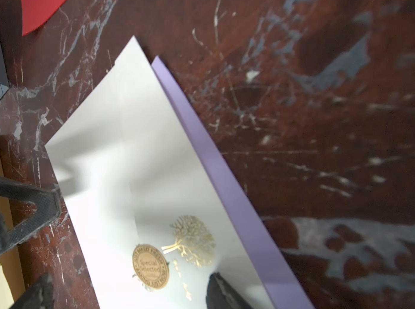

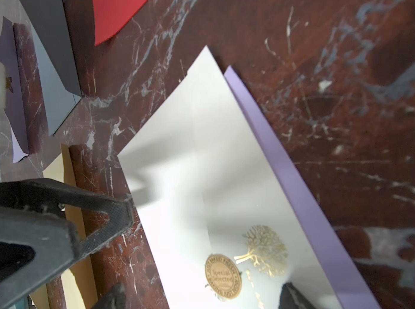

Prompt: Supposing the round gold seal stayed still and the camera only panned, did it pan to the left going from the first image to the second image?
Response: Yes

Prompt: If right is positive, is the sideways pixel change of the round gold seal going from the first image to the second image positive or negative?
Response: Positive

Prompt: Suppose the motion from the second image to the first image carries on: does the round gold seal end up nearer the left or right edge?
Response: Left

